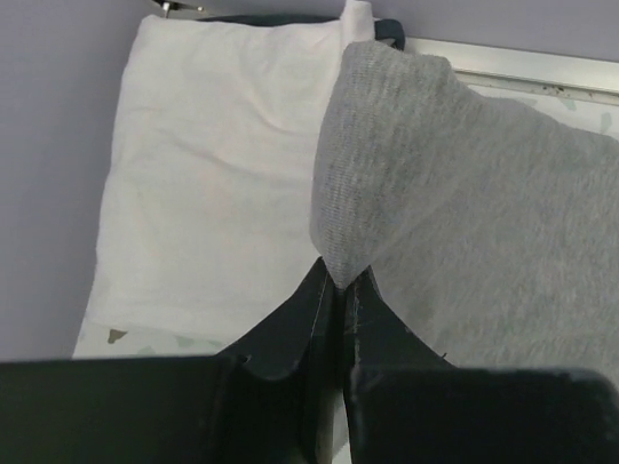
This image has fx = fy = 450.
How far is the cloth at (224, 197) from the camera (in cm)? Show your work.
True size ~ 23.2 cm
Edge pixels: (203, 336), (252, 28)
Apparent size = sqrt((252 - 203)**2 + (336 - 28)**2) = 312 px
Distance from the camera = focal length * true size / apparent size = 450 * 23.2 / 312 = 33.5 cm
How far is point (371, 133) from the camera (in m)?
0.12
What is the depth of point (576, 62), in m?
0.30
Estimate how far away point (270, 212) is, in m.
0.32
